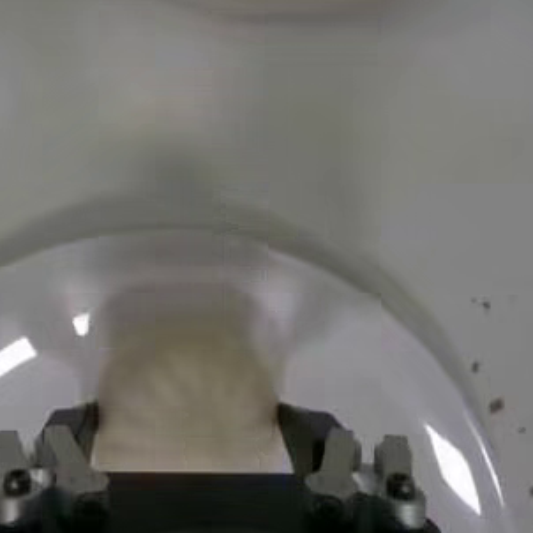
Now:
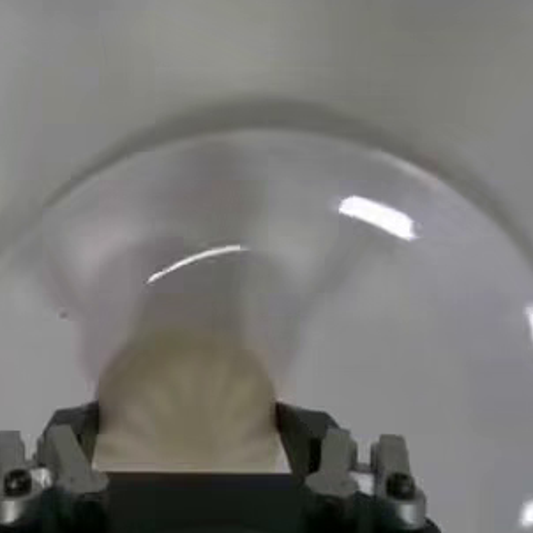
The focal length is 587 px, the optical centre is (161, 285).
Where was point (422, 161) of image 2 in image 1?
[302, 239]
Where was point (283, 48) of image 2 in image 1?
[143, 136]
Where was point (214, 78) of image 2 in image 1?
[72, 174]
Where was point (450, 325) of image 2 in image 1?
[351, 409]
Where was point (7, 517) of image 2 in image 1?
on the gripper
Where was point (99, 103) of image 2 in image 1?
out of view
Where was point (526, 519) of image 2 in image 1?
out of view
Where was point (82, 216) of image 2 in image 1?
out of view
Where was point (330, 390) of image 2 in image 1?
hidden
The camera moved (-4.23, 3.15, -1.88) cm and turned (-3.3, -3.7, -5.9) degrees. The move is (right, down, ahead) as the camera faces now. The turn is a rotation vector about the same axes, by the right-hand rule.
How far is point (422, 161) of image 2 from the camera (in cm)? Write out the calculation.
In image 1: (302, 239)
Lens distortion: small
Corrected for the turn = (302, 239) rotated by (3.3, 3.7, 5.9) degrees = (350, 221)
Shift in x = 350 − 422 = -72 px
Pixels from centre = 350 − 161 = 189 px
Depth = (focal length × move right − pixels from centre × move ahead) ÷ shift = (587 × (-4.23) − 189 × (-1.88)) ÷ (-72) = (-2483.01 − (-355.32)) ÷ (-72) = -2127.69 ÷ (-72) = 29.6 cm
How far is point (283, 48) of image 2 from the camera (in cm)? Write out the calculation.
In image 1: (143, 136)
Lens distortion: small
Corrected for the turn = (143, 136) rotated by (3.3, 3.7, 5.9) degrees = (198, 100)
Shift in x = 198 − 283 = -85 px
Pixels from centre = 198 − 161 = 37 px
Depth = (focal length × move right − pixels from centre × move ahead) ÷ shift = (587 × (-4.23) − 37 × (-1.88)) ÷ (-85) = (-2483.01 − (-69.56)) ÷ (-85) = -2413.45 ÷ (-85) = 28.4 cm
